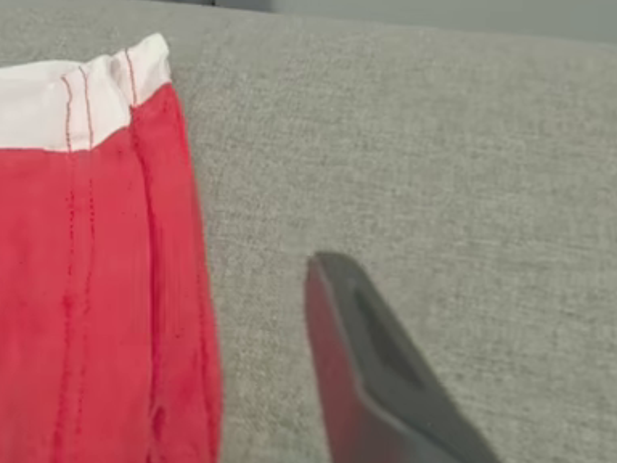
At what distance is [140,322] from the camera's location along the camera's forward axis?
15.0cm

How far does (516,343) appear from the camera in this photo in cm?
16.5

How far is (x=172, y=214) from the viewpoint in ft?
0.574

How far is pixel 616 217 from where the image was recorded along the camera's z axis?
190 mm

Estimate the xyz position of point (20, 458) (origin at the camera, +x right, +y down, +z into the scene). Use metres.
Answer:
(-0.047, 0.038, 0.124)

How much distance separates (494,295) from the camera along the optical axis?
17.3 centimetres

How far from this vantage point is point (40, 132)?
0.189m

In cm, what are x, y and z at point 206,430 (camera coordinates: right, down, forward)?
(-1.9, 3.6, 14.2)

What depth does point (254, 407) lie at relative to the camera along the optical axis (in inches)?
5.93

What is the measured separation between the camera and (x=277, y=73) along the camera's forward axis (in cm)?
22.5

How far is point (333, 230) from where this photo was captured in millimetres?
182

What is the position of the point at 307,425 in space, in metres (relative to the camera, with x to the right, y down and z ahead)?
(-0.001, 0.036, 0.149)
